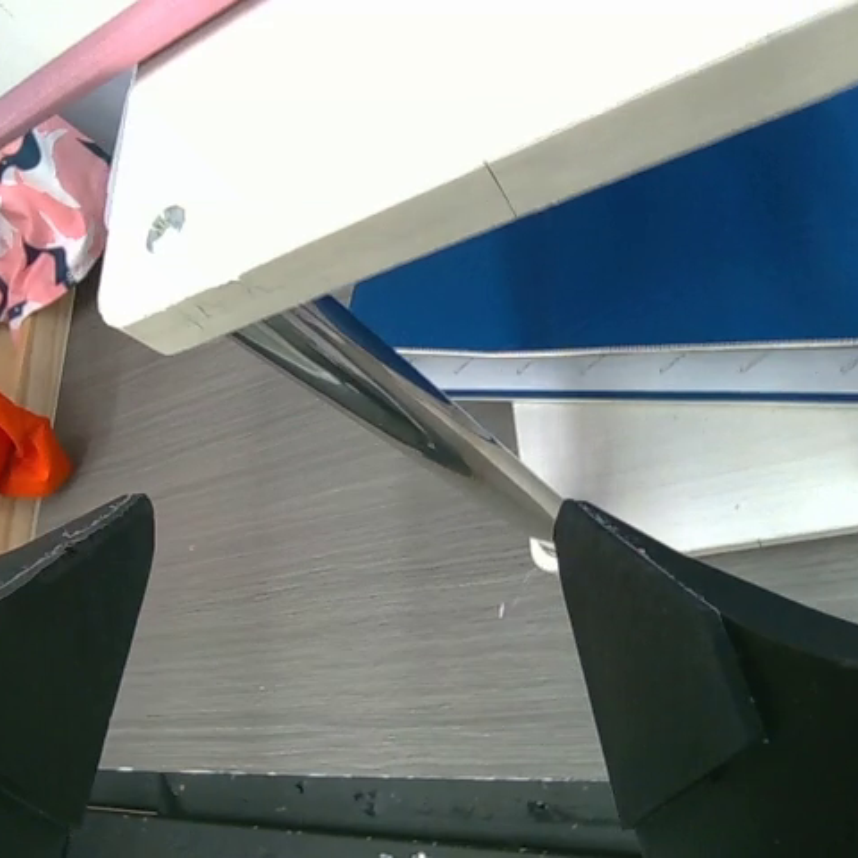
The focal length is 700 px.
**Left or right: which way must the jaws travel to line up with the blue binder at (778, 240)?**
Right

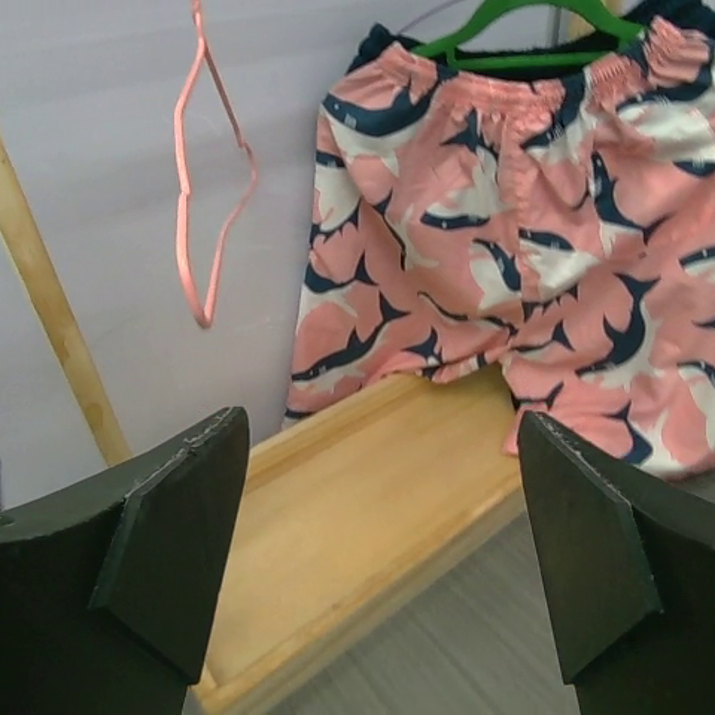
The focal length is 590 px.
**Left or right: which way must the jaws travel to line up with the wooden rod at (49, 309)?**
Left

